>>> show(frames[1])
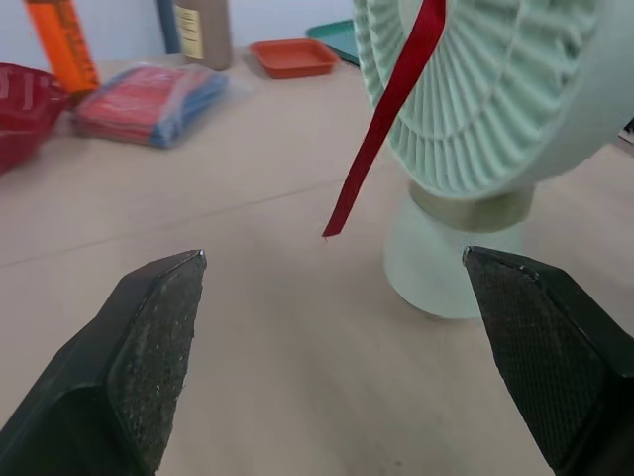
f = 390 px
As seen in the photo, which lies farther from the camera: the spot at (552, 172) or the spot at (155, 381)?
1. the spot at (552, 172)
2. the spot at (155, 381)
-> 1.
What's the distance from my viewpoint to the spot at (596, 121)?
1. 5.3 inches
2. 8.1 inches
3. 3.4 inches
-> 3.
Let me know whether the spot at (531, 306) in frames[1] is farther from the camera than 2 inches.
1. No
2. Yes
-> 2.
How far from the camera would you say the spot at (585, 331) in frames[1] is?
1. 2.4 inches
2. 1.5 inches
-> 1.
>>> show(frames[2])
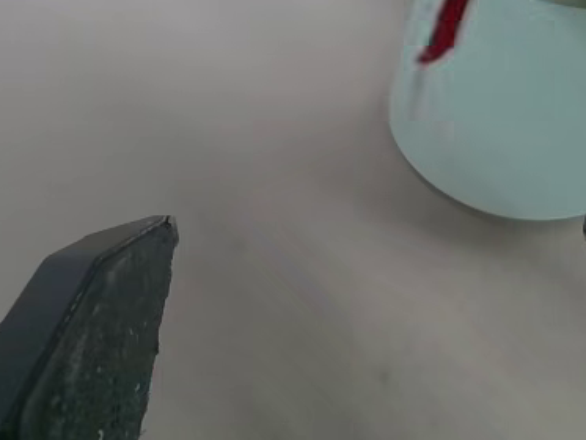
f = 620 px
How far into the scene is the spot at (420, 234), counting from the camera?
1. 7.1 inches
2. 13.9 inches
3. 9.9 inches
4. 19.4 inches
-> 1.
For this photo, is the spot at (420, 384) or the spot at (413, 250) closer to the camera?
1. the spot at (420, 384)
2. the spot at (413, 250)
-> 1.
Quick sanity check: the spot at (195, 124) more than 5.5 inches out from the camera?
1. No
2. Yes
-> 2.
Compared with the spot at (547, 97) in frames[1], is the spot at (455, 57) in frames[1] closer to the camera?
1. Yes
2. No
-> 2.
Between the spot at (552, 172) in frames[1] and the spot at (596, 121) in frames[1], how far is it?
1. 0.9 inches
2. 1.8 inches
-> 1.
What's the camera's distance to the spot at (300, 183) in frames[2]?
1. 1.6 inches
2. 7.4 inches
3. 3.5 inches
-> 2.
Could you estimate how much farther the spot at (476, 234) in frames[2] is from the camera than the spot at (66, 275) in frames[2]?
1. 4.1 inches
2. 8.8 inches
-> 1.
